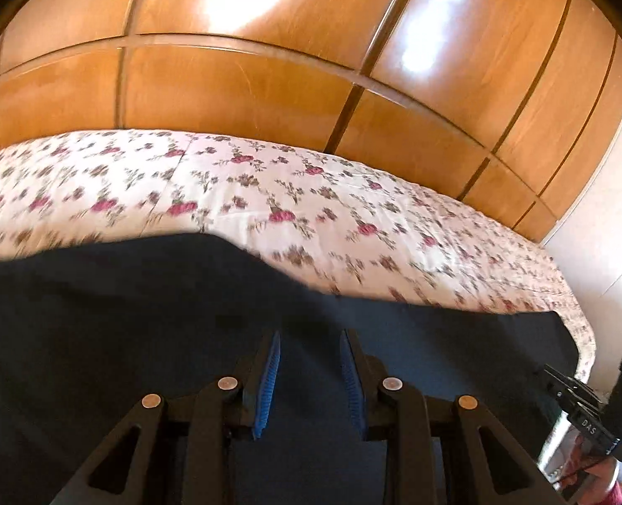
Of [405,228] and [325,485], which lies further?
[405,228]

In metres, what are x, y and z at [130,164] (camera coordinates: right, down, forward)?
(-0.216, -0.109, 0.240)

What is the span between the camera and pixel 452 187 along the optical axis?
556mm

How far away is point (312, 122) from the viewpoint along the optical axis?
39.7cm

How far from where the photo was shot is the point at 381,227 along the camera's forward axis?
0.31m

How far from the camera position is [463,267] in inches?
12.61

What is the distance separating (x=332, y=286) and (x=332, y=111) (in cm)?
31.7

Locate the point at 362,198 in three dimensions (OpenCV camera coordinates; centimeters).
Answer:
(7.1, -7.4, 34.1)

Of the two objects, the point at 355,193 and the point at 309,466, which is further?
the point at 355,193

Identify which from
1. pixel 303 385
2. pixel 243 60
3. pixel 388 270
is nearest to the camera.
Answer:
pixel 303 385

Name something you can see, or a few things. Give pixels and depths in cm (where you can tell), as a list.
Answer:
- white wall [607, 225]
- white floral cover [274, 192]: 28.3 cm
- glossy wooden wardrobe [274, 71]: 31.9 cm

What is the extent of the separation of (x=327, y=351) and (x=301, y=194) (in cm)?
19.5

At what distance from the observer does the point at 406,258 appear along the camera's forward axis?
28.3 cm

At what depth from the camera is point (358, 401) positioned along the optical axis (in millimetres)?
71

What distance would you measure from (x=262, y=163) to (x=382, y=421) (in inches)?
12.60

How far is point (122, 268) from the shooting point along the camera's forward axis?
0.453 ft

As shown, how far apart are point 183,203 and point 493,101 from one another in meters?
0.61

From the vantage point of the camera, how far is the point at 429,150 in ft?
1.54
